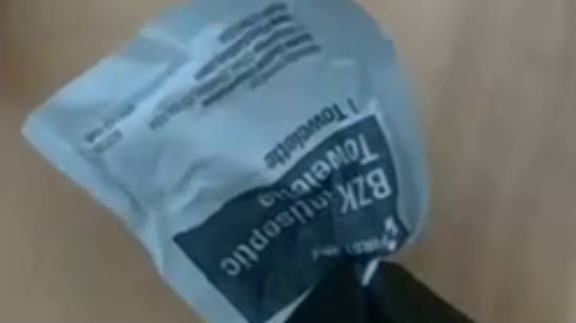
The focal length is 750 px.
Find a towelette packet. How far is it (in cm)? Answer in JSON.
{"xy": [233, 159], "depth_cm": 10.6}
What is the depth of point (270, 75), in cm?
10.5
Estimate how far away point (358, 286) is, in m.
0.095
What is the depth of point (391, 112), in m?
0.106
